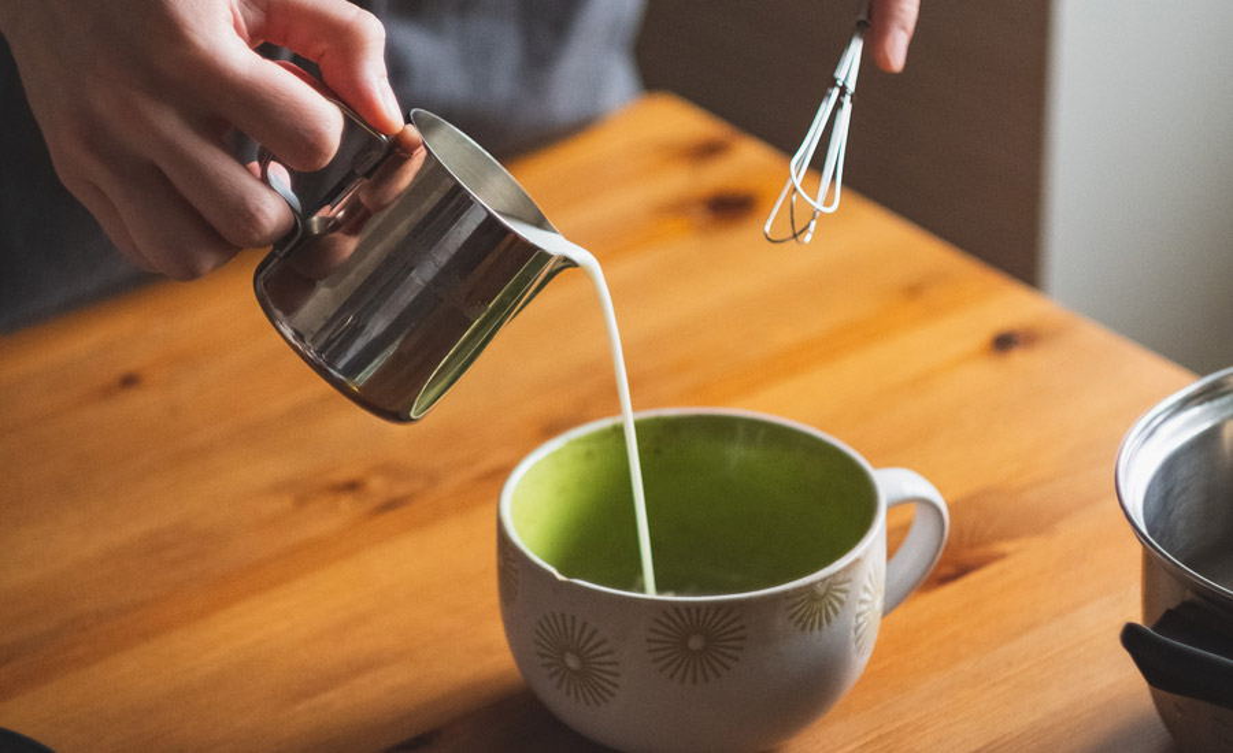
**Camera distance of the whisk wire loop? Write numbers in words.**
Sixty-eight centimetres

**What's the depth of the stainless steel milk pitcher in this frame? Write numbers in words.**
Fifty-nine centimetres

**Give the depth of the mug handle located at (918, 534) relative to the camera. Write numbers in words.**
Sixty-three centimetres

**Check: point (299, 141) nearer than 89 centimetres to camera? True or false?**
True

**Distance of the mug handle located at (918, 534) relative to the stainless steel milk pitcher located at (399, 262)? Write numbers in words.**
Eighteen centimetres

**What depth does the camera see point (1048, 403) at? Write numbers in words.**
Seventy-six centimetres

